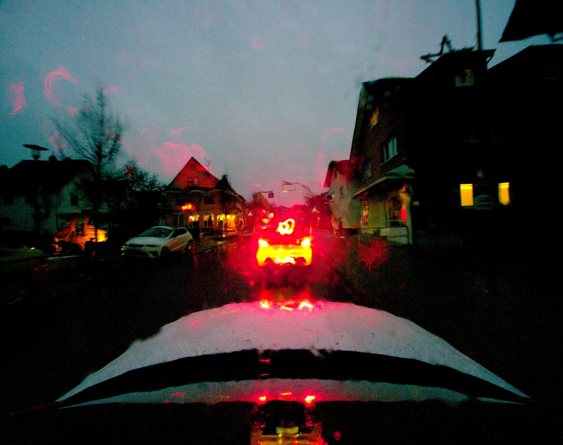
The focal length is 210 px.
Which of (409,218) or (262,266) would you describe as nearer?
(262,266)

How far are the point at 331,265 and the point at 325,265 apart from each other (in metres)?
0.24

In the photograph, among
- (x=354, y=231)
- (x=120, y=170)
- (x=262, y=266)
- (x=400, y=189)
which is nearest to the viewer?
(x=262, y=266)

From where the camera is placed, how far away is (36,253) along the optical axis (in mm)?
4662

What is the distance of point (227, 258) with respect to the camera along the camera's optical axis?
9059 mm

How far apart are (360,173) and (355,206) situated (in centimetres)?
530

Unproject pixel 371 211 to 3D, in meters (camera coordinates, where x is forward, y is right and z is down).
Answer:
(15.62, 6.37, -0.74)

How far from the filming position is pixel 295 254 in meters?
6.05

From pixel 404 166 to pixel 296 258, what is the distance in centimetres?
801

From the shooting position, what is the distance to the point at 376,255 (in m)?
8.15

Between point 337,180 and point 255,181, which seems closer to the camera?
point 337,180

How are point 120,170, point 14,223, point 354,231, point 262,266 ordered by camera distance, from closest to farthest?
point 262,266 < point 120,170 < point 354,231 < point 14,223

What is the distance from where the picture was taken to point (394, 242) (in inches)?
455

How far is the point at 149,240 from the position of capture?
9.49 metres

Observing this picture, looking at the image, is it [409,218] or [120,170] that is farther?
[409,218]

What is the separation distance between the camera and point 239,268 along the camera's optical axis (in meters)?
7.09

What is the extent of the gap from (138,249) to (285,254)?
7.05 m

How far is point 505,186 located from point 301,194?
16650 mm

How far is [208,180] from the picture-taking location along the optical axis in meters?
36.7

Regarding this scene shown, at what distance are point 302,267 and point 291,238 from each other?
34.1 inches

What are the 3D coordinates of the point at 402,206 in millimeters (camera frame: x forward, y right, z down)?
(11426, 6341, -815)

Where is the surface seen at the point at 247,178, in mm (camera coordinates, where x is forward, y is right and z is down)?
(30278, -5441, -6005)

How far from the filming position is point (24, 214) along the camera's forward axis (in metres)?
25.5
